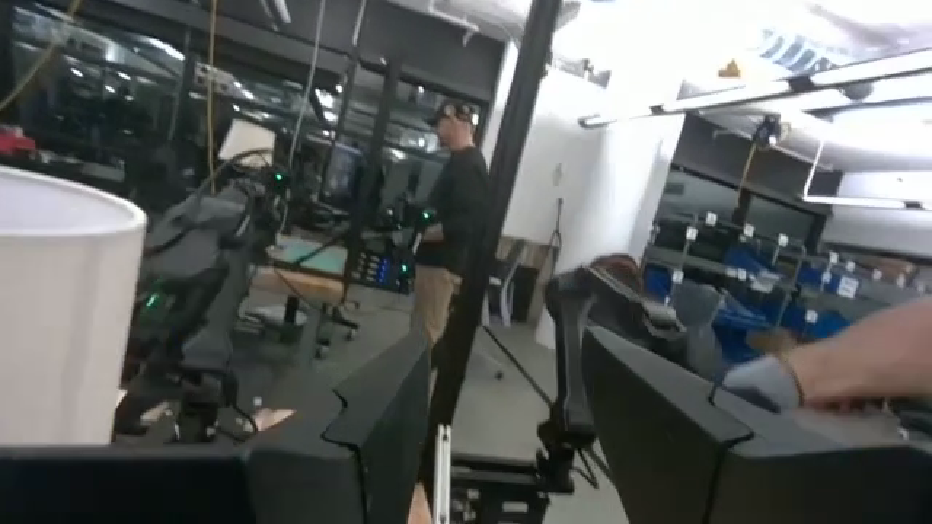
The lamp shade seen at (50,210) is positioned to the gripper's left.
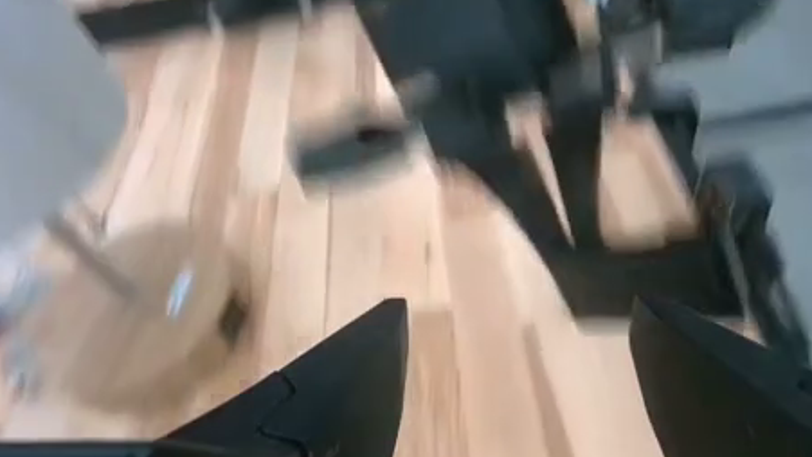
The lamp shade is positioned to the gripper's left.
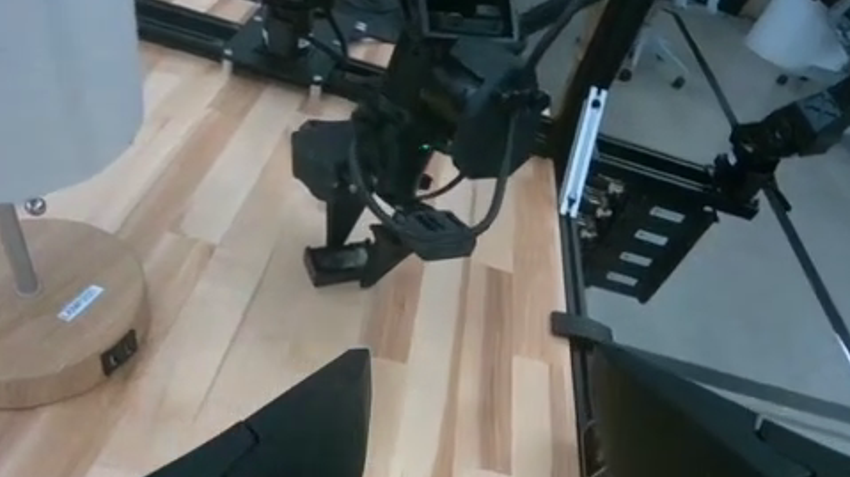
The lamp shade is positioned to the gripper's left.
